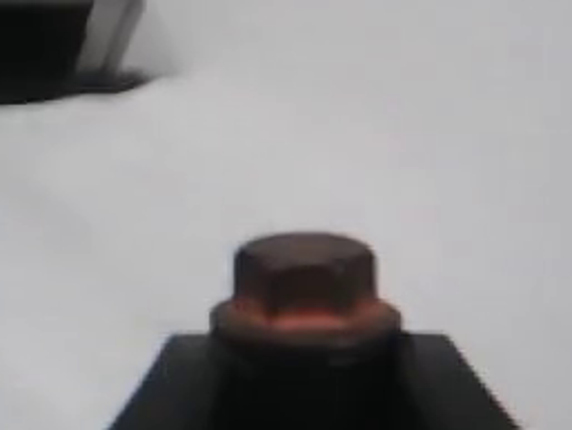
distance from camera to the spot at (x=419, y=3): 30.4 in
the spot at (x=225, y=350)/the spot at (x=306, y=139) farther from lens: the spot at (x=306, y=139)
depth order the spot at (x=488, y=94) vs the rust-coloured bolt near (x=303, y=284) - farther: the spot at (x=488, y=94)
depth at the spot at (x=566, y=362): 30.2 in
nearer the camera, the spot at (x=5, y=81) or the spot at (x=152, y=319): the spot at (x=152, y=319)
est. distance the spot at (x=225, y=350) to the spot at (x=152, y=319): 20.8 in
line length the rust-coloured bolt near (x=303, y=284) to the spot at (x=419, y=3): 27.1 in
